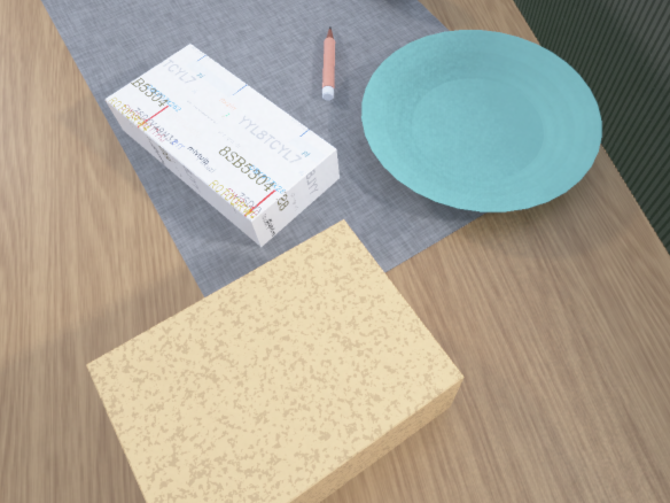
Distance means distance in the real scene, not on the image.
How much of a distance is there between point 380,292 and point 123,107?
0.873ft

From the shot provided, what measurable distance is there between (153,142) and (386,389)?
270mm

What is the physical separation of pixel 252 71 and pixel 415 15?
171 millimetres

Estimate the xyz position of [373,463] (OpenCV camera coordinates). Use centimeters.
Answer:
(2.4, 13.1, 34.3)

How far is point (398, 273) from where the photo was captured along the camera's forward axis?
1.325 ft

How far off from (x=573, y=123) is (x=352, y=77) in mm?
198

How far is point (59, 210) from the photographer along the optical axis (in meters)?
0.452

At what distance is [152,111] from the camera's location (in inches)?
17.46

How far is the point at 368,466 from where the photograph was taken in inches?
13.48

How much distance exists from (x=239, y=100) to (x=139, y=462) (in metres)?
0.274

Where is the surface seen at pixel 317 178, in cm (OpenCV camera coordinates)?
(-1.3, -5.5, 42.1)

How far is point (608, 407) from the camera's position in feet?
1.136

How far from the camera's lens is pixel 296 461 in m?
0.280

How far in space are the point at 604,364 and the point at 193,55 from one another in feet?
1.311

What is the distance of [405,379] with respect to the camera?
29.5 centimetres

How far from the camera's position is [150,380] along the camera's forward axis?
12.06 inches

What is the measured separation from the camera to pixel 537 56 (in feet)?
1.556

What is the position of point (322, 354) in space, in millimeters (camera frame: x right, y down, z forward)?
(-6, 56, 305)
